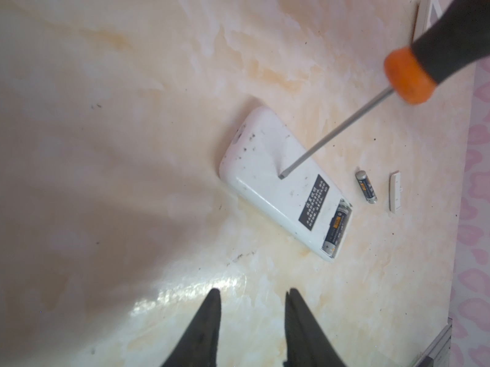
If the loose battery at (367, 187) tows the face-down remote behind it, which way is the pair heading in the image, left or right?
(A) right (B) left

(A) right

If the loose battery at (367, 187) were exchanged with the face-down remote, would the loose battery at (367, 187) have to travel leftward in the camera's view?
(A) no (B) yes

(B) yes

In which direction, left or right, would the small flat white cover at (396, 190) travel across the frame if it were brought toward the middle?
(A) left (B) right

(A) left

